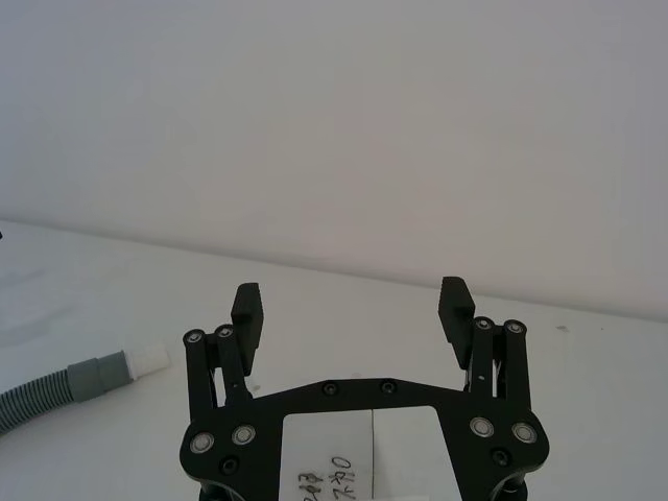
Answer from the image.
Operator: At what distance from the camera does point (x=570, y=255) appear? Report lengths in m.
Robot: 0.382
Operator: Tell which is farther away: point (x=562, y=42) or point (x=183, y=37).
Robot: point (x=183, y=37)
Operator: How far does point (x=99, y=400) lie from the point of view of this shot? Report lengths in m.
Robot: 0.276
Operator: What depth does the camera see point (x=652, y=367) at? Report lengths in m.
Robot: 0.326
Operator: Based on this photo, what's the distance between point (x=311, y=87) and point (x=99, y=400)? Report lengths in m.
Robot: 0.293
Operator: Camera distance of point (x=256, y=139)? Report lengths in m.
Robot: 0.393
